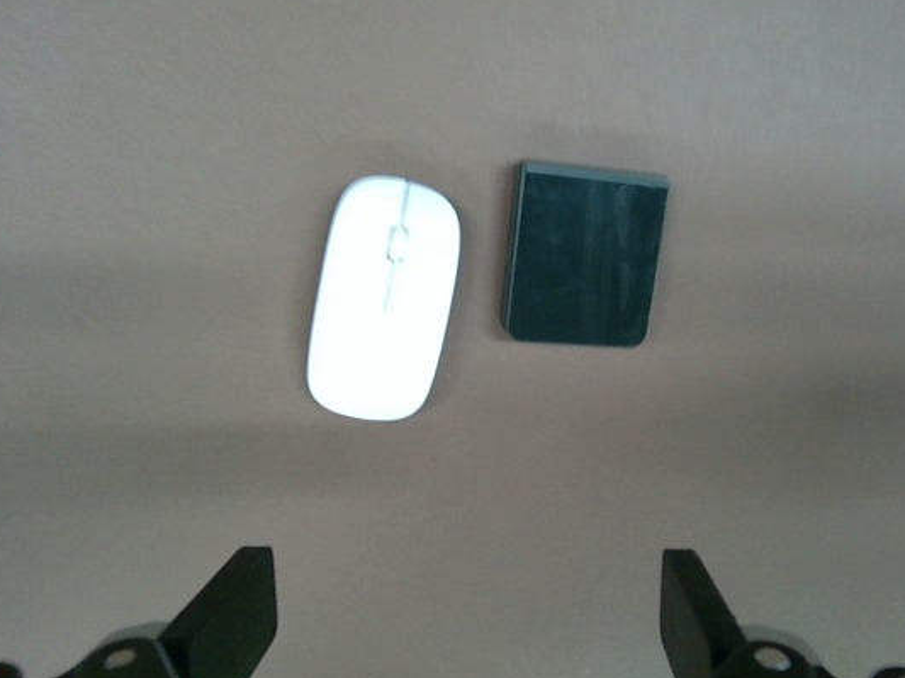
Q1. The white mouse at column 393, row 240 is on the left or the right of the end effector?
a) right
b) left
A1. b)

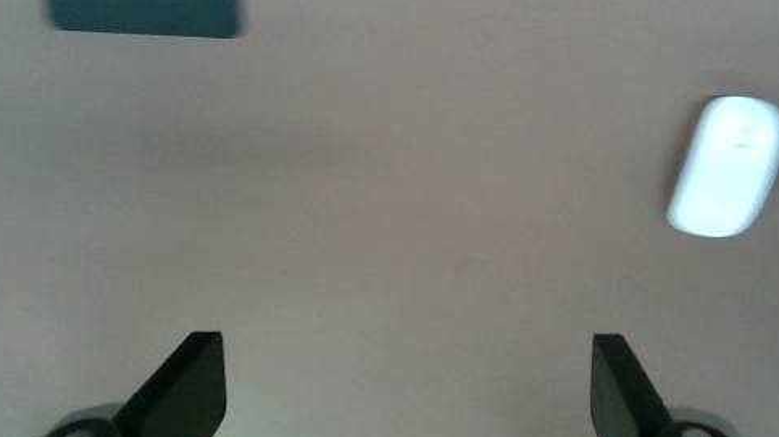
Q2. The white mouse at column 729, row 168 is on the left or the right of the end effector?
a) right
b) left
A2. a)

